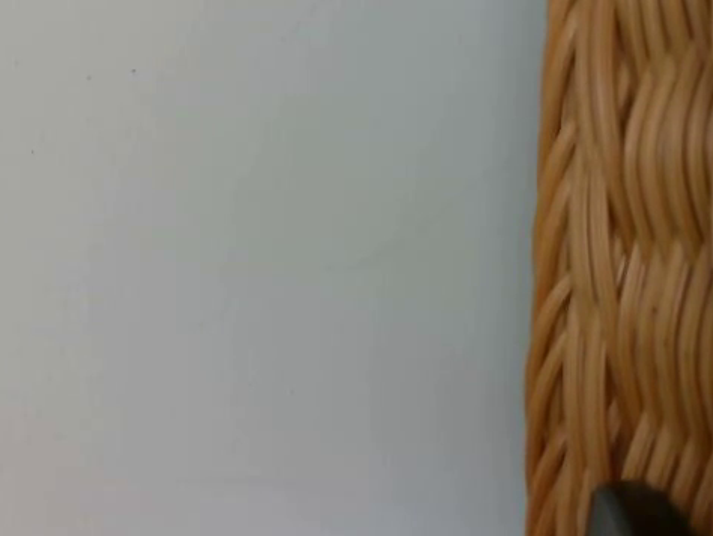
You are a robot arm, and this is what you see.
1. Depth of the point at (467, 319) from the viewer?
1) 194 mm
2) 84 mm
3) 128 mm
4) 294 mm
4
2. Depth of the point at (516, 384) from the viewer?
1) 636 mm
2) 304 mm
2
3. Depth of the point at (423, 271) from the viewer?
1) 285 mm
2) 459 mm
1
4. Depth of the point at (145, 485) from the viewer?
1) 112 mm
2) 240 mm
2
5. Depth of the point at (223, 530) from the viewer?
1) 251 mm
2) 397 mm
1
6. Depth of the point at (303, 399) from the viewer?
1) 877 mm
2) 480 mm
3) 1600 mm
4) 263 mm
4
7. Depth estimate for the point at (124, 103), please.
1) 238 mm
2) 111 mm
1
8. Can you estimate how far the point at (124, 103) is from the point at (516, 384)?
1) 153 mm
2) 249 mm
1
